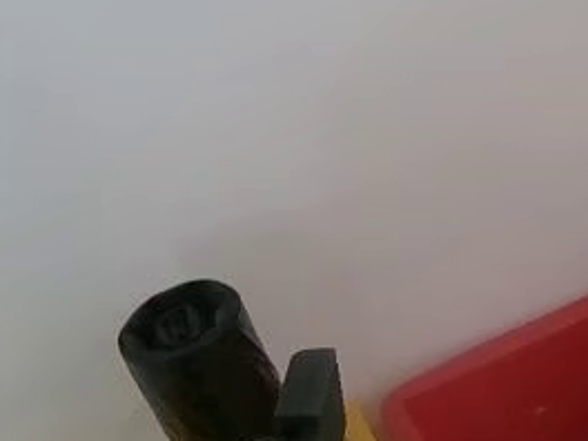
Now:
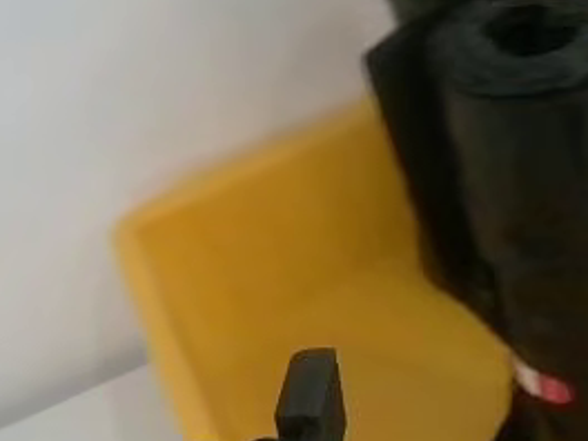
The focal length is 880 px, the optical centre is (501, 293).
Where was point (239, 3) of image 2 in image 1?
[68, 386]
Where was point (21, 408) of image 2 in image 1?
out of view
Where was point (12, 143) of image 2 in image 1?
out of view
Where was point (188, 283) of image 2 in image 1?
out of view
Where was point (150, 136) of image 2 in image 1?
out of view
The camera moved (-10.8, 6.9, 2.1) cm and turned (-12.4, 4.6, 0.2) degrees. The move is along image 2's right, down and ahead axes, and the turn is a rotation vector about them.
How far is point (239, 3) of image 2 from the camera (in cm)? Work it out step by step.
Match in image 1: (68, 386)
Lens distortion: small
Corrected for the turn = (68, 386) rotated by (12.4, -4.6, -0.2) degrees = (-24, 196)
Disparity in x = -24 - 239 = -263 px
Pixels from centre = -24 - 501 = -525 px
Depth = (focal length × move right - pixels from centre × move ahead) / disparity = (880 × (-10.8) - (-525) × 2.1) / (-263) = (-9504 - (-1102.5)) / (-263) = -8401.5 / (-263) = 31.9 cm
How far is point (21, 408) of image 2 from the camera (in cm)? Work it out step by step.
Match in image 1: out of view, so can't triangulate
Depth by eye ≈ 37.5 cm
